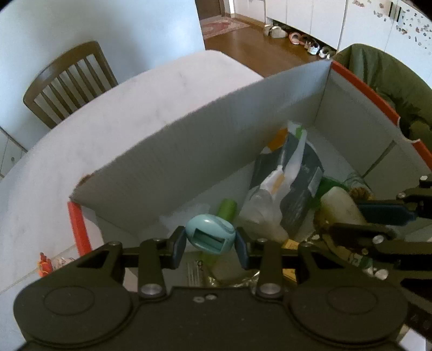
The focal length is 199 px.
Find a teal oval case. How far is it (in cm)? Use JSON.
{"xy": [211, 237], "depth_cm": 12.6}
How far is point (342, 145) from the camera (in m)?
0.202
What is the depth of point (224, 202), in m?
0.192
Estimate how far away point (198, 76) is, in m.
0.313
